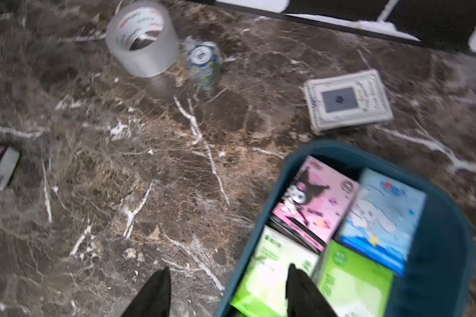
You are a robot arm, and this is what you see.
In a Ken Burns effect going from the green pack located at (258, 301) to the blue cartoon pack located at (377, 228), does the view drift right or left?
(A) right
(B) left
=> (A) right
When the wrist drifts right in the image from above the green pack located at (258, 301), is it going toward or away from the blue cartoon pack located at (377, 228)?
(A) toward
(B) away from
=> (A) toward
Sideways bump of the pink cartoon pack located at (308, 214) with the gripper: leading edge is right or left, camera view?
(A) left
(B) right
=> (B) right
